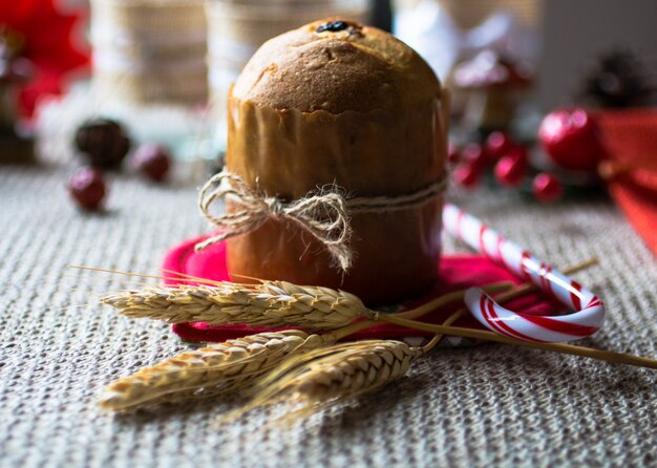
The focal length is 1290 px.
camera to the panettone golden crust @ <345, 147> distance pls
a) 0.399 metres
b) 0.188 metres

a

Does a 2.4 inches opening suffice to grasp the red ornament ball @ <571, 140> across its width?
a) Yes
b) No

a

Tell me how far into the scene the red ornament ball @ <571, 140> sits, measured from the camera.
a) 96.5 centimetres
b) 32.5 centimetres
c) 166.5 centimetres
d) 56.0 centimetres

d

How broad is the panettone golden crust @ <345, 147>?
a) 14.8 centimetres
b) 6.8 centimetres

b

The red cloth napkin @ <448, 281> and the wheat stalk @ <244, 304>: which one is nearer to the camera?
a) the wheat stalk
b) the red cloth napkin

a

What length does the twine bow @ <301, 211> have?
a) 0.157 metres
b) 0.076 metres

b

